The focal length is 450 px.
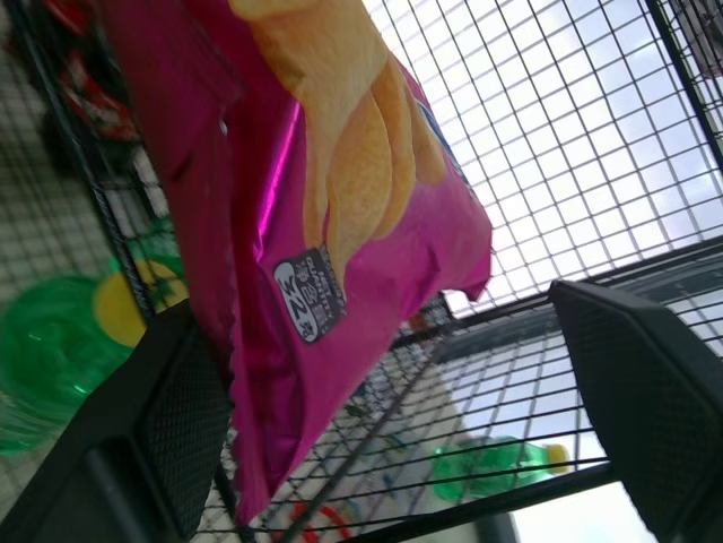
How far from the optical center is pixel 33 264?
0.274 meters

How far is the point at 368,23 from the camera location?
9.2 centimetres

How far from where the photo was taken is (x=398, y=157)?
10.9cm

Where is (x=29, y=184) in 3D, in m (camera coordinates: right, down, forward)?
(-0.214, -0.057, 0.291)

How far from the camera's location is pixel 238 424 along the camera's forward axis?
0.253ft

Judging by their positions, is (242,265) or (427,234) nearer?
(242,265)

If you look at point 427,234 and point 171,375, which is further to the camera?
point 427,234

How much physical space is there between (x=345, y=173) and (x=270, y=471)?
0.189 feet

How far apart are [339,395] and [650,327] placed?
0.184 ft

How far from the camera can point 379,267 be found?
0.111 meters

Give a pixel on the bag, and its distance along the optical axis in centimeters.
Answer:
[327,226], 8.4 centimeters

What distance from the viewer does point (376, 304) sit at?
110 mm

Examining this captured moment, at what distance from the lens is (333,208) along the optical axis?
0.287ft

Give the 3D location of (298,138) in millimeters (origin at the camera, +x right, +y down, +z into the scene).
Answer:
(-9, -21, 70)

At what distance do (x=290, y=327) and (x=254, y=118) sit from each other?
0.033 meters

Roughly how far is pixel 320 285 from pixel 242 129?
0.030m

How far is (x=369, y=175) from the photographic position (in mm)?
98

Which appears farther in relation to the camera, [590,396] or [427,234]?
[427,234]
